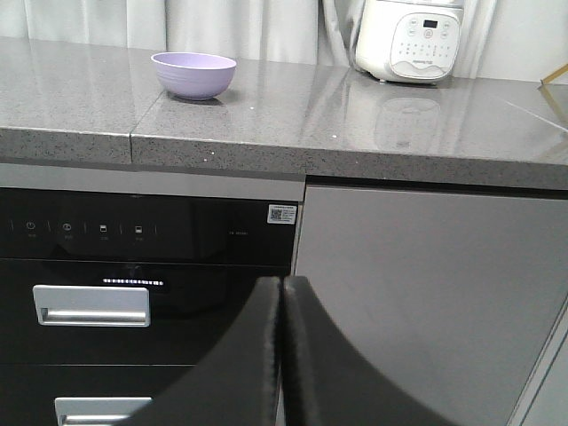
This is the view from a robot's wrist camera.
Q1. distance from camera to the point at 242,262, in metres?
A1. Estimated at 0.663 m.

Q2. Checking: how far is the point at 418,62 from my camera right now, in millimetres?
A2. It's 958 mm away.

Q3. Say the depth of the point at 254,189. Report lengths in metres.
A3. Approximately 0.608 m.

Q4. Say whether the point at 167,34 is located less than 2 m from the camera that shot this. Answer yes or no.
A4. Yes

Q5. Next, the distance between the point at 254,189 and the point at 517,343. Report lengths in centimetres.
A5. 54.5 cm or so.

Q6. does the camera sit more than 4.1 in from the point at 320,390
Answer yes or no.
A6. No

